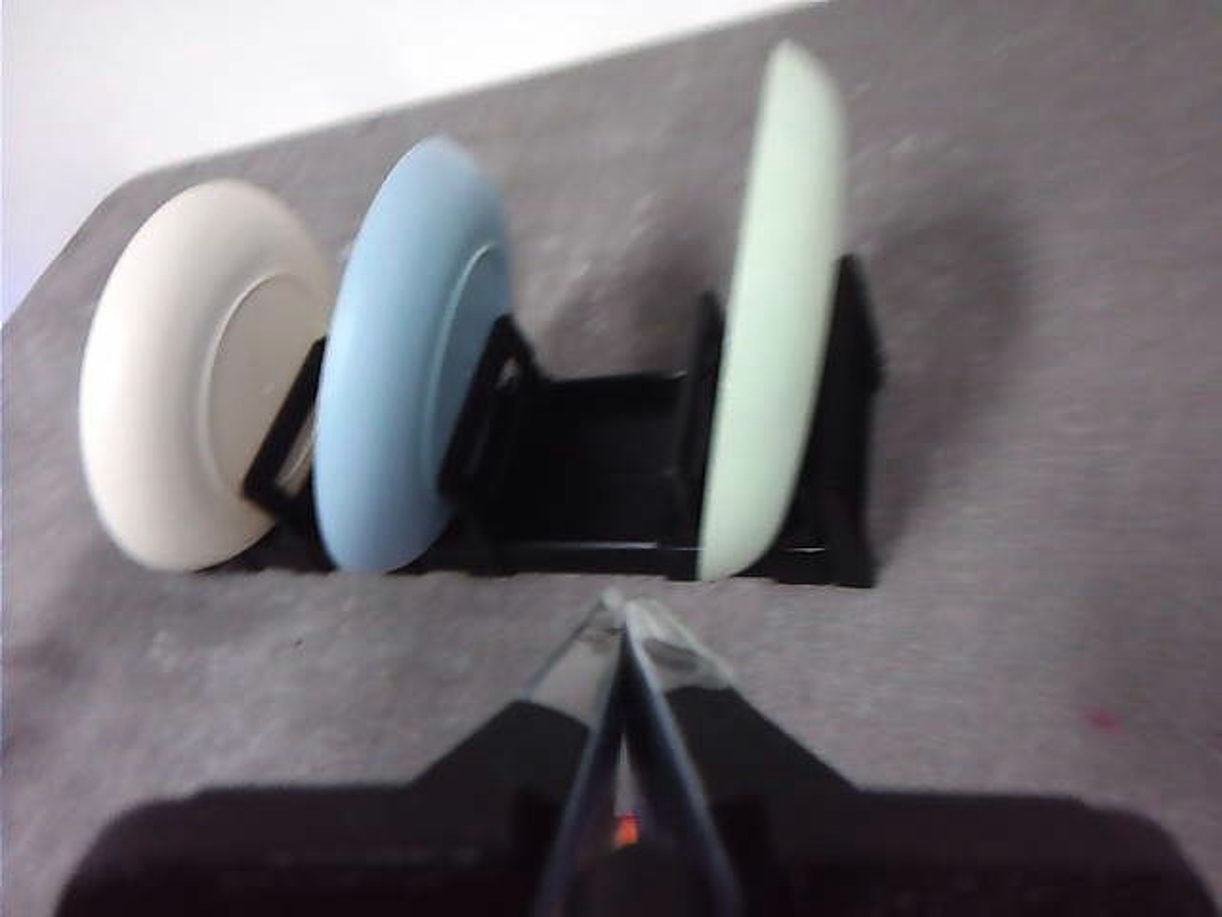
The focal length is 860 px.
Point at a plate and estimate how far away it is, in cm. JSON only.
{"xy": [214, 306], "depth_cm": 41.1}
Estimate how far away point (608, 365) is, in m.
0.50
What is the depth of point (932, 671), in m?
0.33
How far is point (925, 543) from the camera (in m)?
0.36
